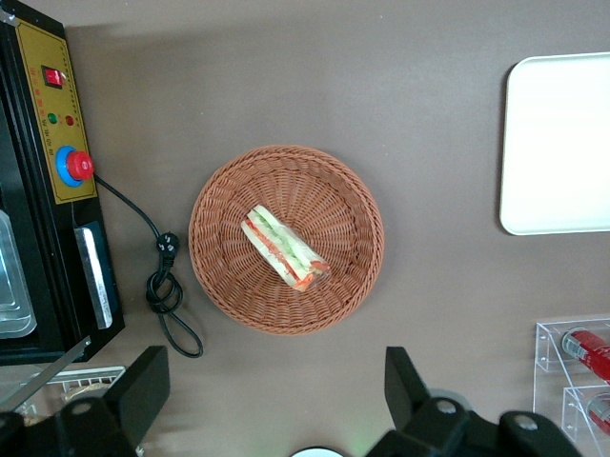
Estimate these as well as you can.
Q1. Does the TCP fall short of the basket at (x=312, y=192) after 70 cm along its heading?
A1. no

Q2. Looking down from my wrist, is the basket off to my left?
A2. no

